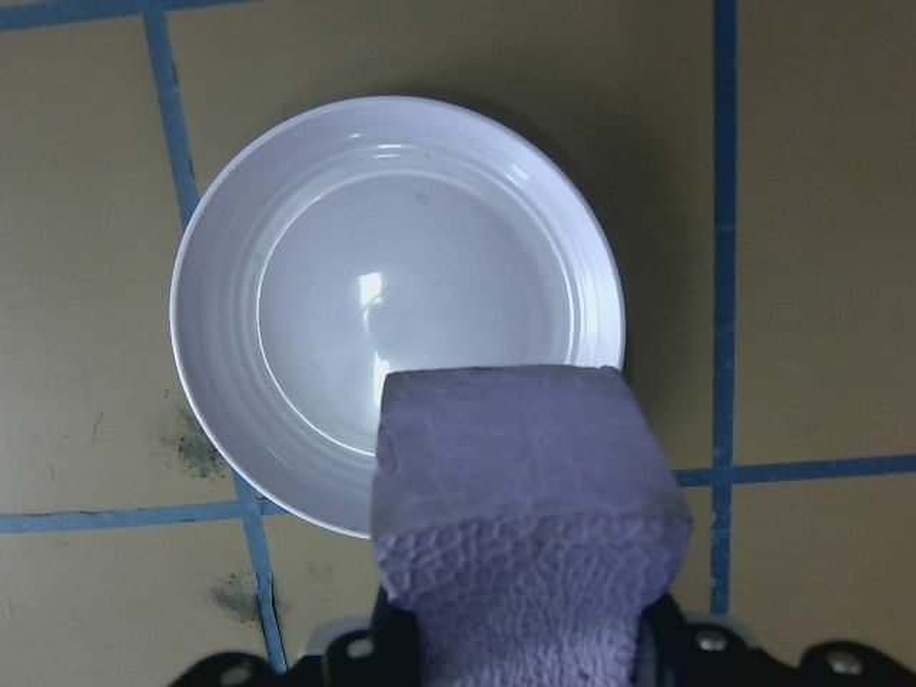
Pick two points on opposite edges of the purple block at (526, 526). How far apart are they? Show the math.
Physical span ≈ 5.7 cm
Opposite edges: (371, 526), (692, 526)
Apparent span = 692 - 371 = 321 px
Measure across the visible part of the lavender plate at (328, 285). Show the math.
Physical span ≈ 19.2 cm
Opposite edges: (195, 415), (561, 171)
Apparent span = √((561 - 195)² + (415 - 171)²) = 440 px
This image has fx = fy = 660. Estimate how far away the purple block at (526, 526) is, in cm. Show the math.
Distance = focal length · physical span / apparent span = 660 · 5.7 / 321 = 11.7 cm
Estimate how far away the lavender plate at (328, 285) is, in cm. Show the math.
Distance = focal length · physical span / apparent span = 660 · 19.2 / 440 = 28.8 cm
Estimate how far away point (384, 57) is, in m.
0.284
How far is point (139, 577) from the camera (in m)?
0.356
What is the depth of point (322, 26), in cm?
28.1
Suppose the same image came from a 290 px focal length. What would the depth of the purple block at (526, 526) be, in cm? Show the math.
Distance = focal length · physical span / apparent span = 290 · 5.7 / 321 = 5.1 cm
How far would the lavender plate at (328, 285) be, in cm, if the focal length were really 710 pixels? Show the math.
Distance = focal length · physical span / apparent span = 710 · 19.2 / 440 = 31.0 cm
